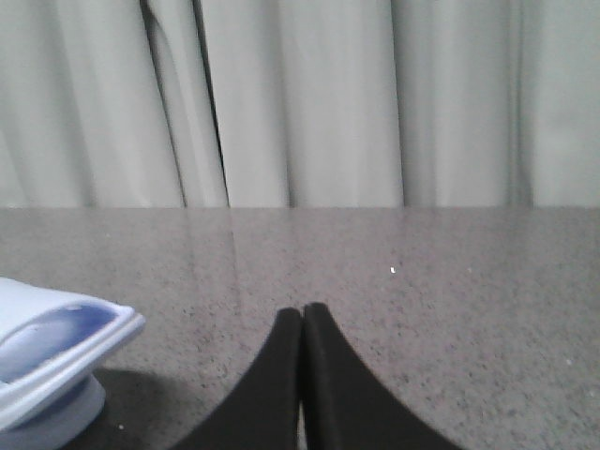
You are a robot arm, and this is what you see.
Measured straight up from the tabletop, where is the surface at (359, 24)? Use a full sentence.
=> The surface at (359, 24) is 24.2 cm above the tabletop.
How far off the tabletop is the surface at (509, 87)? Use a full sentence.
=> Measured up from the tabletop, the surface at (509, 87) is at 15.1 cm.
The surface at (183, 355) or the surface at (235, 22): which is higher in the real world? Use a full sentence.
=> The one that's higher is the surface at (235, 22).
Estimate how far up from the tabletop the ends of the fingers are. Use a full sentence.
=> The tool tip's height over the tabletop is 13.7 cm.
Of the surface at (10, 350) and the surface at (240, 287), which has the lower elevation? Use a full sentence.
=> The one that's lower is the surface at (240, 287).
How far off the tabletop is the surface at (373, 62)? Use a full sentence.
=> Relative to the tabletop, the height of the surface at (373, 62) is 19.6 cm.
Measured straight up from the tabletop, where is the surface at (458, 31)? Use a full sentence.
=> The surface at (458, 31) is 22.3 cm above the tabletop.
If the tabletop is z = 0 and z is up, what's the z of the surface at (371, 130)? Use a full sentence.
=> Measured up from the tabletop, the surface at (371, 130) is at 10.9 cm.
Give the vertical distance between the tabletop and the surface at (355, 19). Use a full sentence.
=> The surface at (355, 19) is 24.8 cm above the tabletop.
